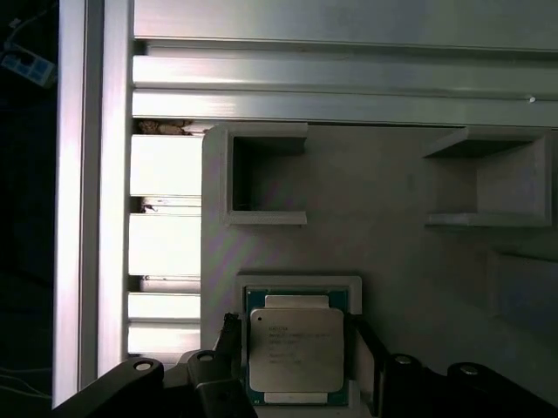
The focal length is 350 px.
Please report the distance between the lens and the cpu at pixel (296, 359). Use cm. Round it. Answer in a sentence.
It's about 15 centimeters away.
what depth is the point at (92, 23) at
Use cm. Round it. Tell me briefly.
17 centimeters or so.
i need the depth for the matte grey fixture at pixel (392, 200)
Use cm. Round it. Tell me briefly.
Estimated at 17 centimeters.
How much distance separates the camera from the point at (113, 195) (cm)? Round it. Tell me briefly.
Roughly 17 centimeters from the viewpoint.
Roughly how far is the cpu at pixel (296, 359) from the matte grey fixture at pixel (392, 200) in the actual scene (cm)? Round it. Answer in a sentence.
They're about 9 centimeters apart.
